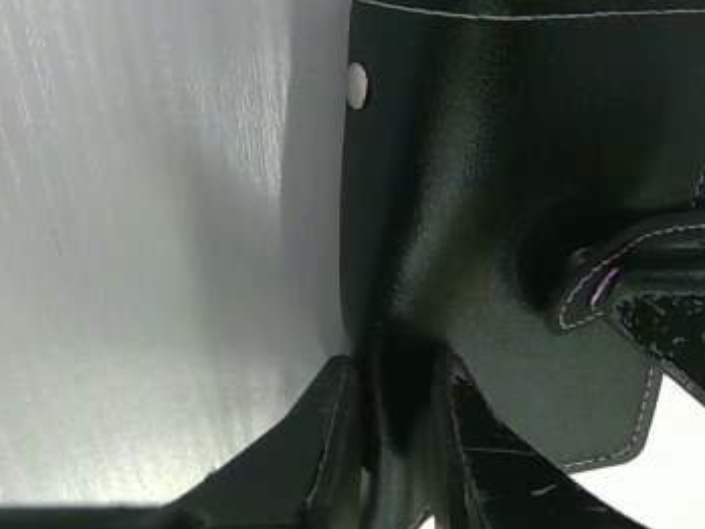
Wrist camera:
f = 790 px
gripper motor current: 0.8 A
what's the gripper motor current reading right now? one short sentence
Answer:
the gripper motor current is 0.8 A.
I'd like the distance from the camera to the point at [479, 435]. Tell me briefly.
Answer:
Somewhere near 10.1 centimeters.
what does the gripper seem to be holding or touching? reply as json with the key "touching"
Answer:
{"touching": "black leather-like item with pale stitching"}
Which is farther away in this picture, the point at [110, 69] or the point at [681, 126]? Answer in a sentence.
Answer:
It would be the point at [681, 126].
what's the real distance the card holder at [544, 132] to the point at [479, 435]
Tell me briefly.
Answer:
Close to 5.1 centimeters.
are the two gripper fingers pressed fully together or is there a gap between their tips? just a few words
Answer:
a gap between them
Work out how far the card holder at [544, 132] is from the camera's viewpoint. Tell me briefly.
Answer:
Somewhere near 12.5 centimeters.
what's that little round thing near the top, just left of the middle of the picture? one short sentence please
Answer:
it's a small, pale, stud-like piece that looks like a rivet or snap.
